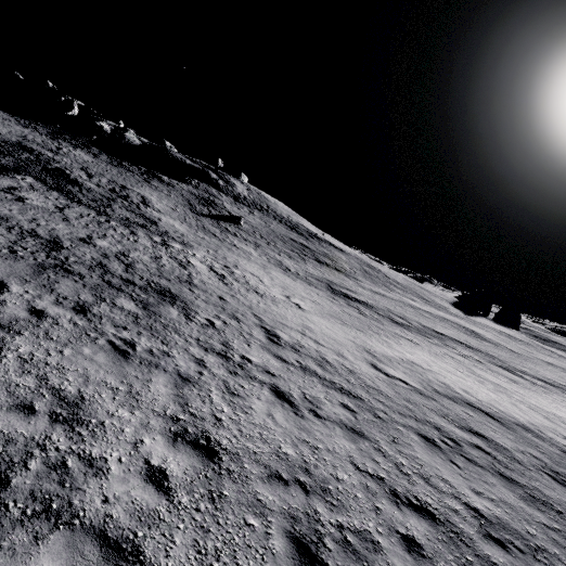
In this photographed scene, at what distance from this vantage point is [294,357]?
11.6 meters

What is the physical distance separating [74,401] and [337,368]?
8618 mm

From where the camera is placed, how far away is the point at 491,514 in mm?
6821

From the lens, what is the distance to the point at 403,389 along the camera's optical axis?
12.5 meters

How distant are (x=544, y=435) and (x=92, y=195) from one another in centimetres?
3273

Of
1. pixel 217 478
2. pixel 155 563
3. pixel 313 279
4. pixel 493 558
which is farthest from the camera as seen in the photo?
pixel 313 279

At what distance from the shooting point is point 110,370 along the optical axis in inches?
268

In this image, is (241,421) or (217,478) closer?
(217,478)

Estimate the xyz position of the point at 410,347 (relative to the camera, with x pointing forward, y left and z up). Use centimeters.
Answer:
(2071, -752, -390)

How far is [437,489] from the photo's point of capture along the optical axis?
6.97 metres

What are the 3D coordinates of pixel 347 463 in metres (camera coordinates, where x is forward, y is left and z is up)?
(6.69, -1.28, -3.60)

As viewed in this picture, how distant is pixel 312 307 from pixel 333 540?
1703 cm

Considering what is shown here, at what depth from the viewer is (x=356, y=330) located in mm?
19926

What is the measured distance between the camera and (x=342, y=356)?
13813 millimetres

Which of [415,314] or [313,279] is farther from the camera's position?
[415,314]

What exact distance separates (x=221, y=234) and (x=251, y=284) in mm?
16240

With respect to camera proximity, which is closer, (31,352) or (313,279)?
(31,352)

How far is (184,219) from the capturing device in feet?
115

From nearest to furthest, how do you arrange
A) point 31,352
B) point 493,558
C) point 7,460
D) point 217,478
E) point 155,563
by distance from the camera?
1. point 155,563
2. point 7,460
3. point 217,478
4. point 493,558
5. point 31,352

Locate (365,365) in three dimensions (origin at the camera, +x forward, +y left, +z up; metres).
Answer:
(13.71, -3.27, -3.34)

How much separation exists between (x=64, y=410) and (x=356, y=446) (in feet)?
19.0

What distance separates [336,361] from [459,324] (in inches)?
1467

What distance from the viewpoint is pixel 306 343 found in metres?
13.7
